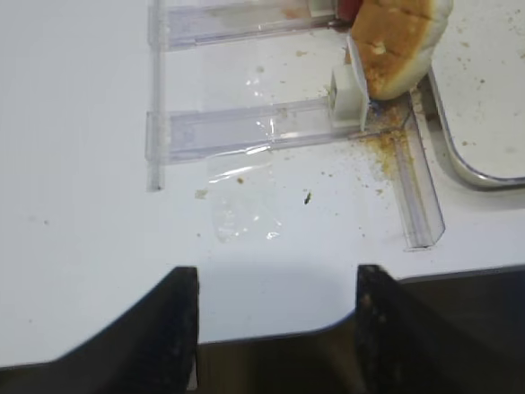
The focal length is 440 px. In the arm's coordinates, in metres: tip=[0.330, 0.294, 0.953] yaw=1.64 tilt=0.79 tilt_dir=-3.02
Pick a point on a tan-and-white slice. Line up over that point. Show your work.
Tan-and-white slice: pixel (397, 33)
Where the gripper would land: (287, 346)
Offset right in the image ≈ 0.074 m
Offset up in the image ≈ 0.178 m
Image right, in the arm's axes = (cos(yaw), sin(yaw)) = (cos(1.64), sin(1.64)) = (-0.069, 0.998)
Image up, in the arm's axes = (-sin(yaw), cos(yaw)) = (-0.998, -0.069)
Move = offset right × image right + offset up × image up = 0.074 × (-0.069, 0.998) + 0.178 × (-0.998, -0.069) = (-0.183, 0.062) m
Target = tip + move = (0.330, 0.294) + (-0.183, 0.062) = (0.147, 0.356) m
Length of the move = √((-0.183)² + 0.062²) = 0.193 m
Lined up already (within 0.02 m)? 0.193 ≥ 0.02, so no
